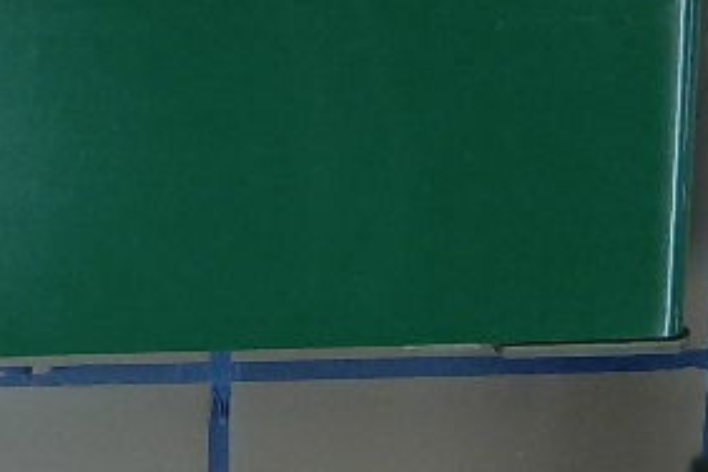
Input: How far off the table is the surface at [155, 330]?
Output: It's 7.4 centimetres up.
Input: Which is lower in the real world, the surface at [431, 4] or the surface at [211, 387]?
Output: It's the surface at [211, 387].
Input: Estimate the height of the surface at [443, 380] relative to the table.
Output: Its height is 0.0 centimetres.
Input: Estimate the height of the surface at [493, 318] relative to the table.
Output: It's 7.3 centimetres up.
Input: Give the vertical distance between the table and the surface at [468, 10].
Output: It's 7.1 centimetres up.
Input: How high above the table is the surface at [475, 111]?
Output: Its height is 7.1 centimetres.
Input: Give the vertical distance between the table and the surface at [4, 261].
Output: Its height is 7.2 centimetres.
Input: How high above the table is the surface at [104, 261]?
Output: Its height is 7.3 centimetres.
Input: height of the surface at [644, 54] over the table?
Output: It's 7.1 centimetres up.
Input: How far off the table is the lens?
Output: It's 51.3 centimetres up.
